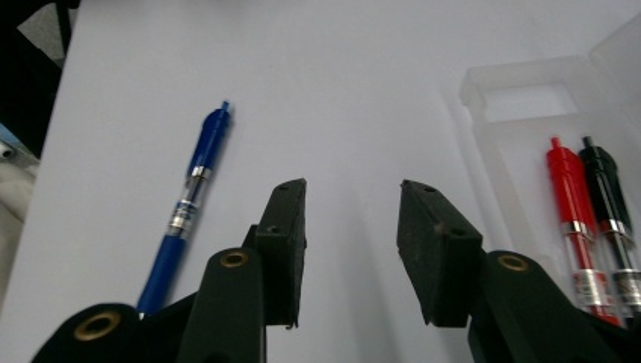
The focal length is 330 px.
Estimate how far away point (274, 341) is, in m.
0.154
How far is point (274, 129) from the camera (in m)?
0.213
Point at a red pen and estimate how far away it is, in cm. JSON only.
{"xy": [564, 162], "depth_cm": 17.3}
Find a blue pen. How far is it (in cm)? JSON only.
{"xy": [216, 121], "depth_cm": 20.6}
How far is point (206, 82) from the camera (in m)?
0.238
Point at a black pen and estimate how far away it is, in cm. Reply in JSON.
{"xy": [602, 176], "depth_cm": 16.9}
